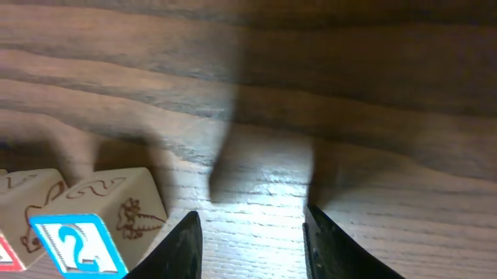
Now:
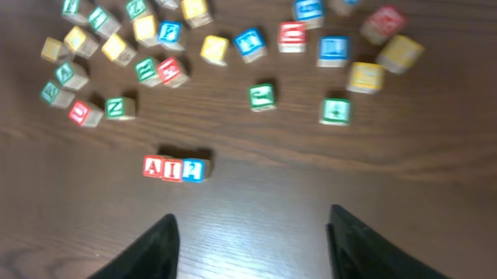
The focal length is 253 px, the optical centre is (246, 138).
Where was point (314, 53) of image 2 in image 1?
out of view
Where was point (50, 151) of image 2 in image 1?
out of view
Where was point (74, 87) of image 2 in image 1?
out of view
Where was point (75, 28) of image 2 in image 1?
out of view
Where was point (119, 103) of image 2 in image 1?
out of view
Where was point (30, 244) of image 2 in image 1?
out of view
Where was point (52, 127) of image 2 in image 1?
out of view
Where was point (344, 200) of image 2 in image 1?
out of view
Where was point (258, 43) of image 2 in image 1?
out of view
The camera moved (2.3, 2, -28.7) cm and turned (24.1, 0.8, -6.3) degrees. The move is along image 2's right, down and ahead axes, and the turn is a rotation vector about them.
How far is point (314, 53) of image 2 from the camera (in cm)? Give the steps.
In image 1: out of view, so can't triangulate
Depth ≈ 35.6 cm
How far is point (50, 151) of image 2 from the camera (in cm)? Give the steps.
In image 1: out of view, so can't triangulate
Depth ≈ 42.7 cm
